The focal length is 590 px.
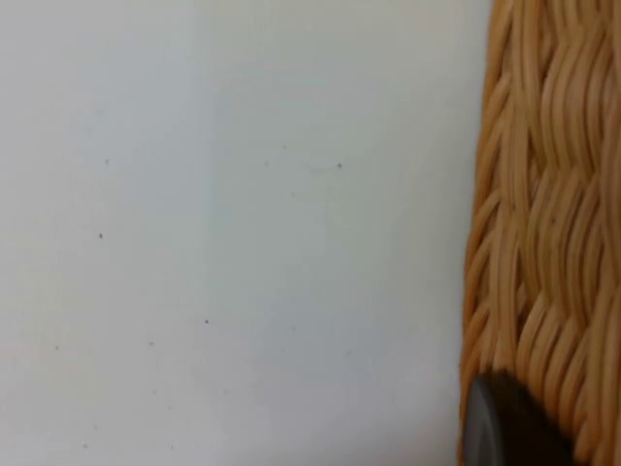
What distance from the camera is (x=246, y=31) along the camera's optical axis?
0.421 ft

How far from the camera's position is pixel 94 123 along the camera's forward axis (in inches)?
4.68

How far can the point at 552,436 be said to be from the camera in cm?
8.8

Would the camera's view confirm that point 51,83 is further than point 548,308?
Yes

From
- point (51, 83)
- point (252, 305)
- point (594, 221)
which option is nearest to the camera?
point (594, 221)

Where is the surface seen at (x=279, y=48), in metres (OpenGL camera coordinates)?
(-0.008, 0.043, -0.132)

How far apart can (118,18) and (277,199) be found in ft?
0.158

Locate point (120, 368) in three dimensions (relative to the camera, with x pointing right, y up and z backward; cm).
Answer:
(-4.1, -2.7, -12.7)

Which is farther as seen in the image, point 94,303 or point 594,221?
point 94,303

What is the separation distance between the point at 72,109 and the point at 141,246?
0.030 meters

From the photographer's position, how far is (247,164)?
13.2cm

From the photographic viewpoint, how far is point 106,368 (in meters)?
0.126

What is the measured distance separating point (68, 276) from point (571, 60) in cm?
9.9

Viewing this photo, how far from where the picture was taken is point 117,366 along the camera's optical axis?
0.127m

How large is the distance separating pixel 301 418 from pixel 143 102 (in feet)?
0.267

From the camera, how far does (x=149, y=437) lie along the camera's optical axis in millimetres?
132

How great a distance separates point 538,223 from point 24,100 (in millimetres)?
94

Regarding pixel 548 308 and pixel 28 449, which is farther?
pixel 28 449

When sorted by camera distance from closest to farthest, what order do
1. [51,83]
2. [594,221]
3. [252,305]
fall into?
[594,221] < [51,83] < [252,305]

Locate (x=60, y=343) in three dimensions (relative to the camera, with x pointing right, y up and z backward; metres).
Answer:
(-0.052, -0.020, -0.122)

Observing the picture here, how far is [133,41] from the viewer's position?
0.120 meters

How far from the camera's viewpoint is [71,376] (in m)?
0.124

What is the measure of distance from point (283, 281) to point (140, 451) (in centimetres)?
4.9
